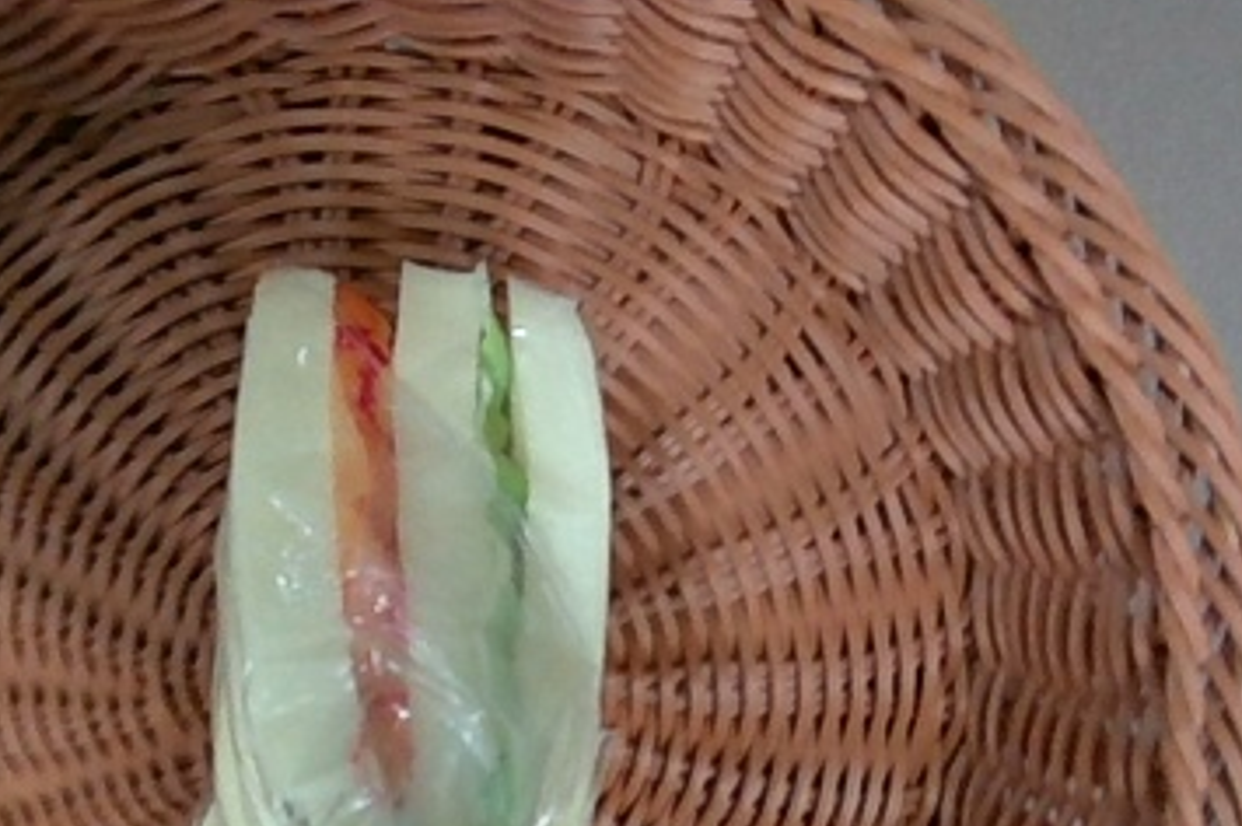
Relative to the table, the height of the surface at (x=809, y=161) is 29 mm.
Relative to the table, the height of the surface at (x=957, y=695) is 15 mm.
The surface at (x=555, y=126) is 16 mm above the table.
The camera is 249 mm above the table.
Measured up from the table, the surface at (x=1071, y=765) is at 36 mm.
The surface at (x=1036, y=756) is 30 mm above the table.
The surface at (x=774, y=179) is 22 mm above the table.
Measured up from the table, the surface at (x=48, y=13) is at 36 mm.
